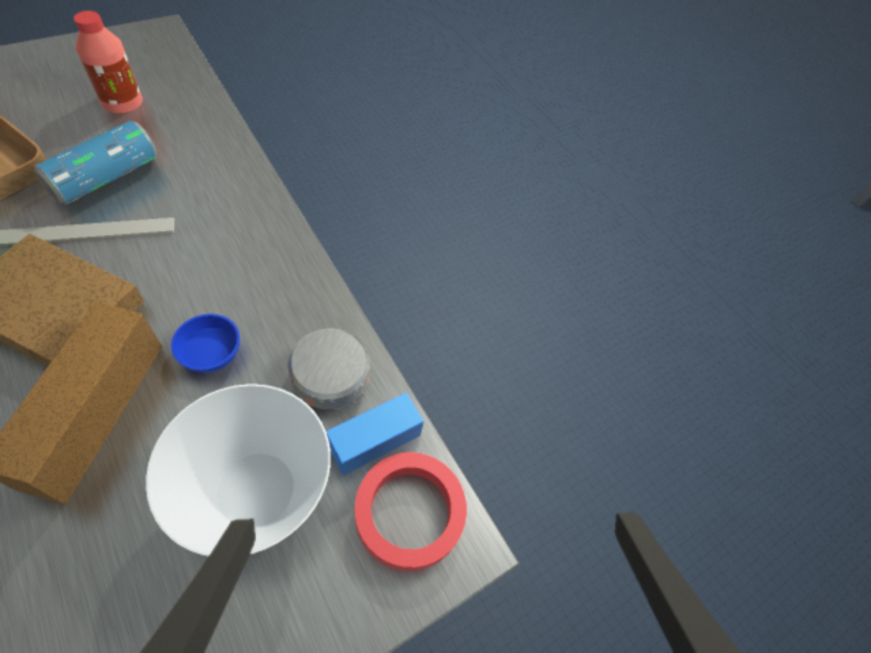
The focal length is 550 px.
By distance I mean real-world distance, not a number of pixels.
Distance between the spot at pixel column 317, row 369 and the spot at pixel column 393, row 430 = 10 cm
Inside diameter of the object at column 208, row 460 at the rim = 15 cm
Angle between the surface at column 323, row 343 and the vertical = 90 deg
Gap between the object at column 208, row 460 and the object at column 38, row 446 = 9 cm
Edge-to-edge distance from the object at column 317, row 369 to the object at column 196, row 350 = 6 cm
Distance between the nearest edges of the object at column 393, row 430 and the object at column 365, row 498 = 1 cm
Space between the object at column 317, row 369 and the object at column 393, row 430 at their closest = 3 cm
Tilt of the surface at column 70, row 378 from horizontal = 0 deg
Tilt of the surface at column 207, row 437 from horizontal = 63 deg
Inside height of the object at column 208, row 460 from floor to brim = 8 cm
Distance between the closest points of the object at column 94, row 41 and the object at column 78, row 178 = 8 cm
